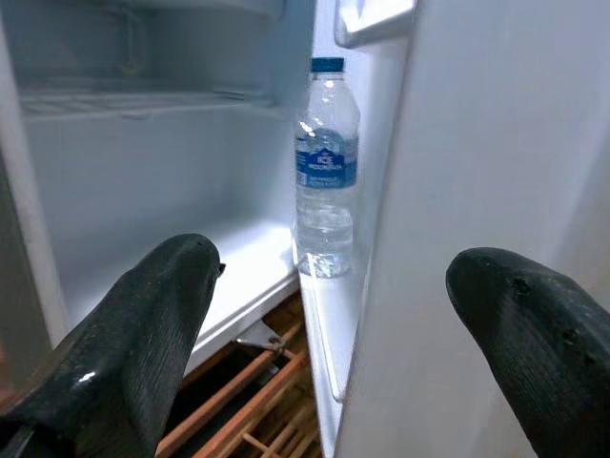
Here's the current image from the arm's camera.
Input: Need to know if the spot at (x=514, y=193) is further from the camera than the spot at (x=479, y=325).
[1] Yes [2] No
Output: [1] Yes
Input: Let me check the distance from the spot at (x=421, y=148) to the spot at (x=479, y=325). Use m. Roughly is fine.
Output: 0.07 meters.
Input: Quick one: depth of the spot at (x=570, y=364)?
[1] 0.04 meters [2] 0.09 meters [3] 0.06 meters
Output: [3] 0.06 meters
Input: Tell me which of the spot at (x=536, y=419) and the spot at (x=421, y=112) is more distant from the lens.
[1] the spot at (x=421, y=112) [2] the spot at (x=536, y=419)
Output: [1] the spot at (x=421, y=112)
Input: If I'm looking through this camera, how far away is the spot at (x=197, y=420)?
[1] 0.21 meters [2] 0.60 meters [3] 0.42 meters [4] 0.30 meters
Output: [4] 0.30 meters
